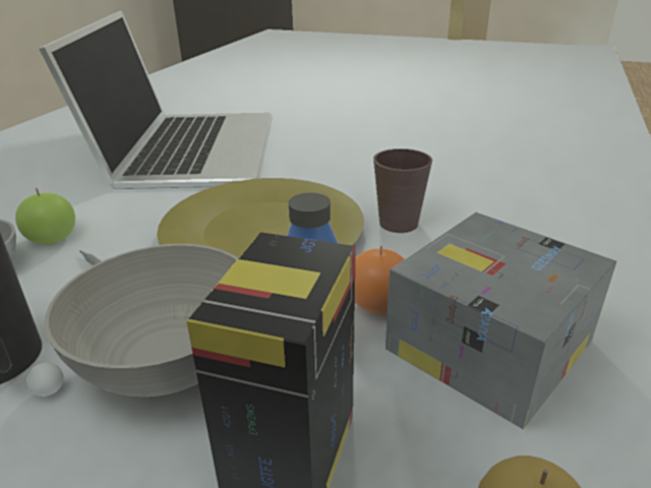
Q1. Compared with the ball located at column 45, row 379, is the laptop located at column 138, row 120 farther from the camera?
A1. yes

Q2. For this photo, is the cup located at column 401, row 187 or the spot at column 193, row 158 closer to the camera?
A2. the cup located at column 401, row 187

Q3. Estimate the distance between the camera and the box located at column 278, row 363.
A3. Roughly 0.259 metres.

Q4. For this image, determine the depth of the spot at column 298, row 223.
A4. 0.373 metres or so.

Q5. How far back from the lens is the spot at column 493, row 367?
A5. 0.383 metres from the camera.

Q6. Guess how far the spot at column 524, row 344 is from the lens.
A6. Approximately 0.356 metres.

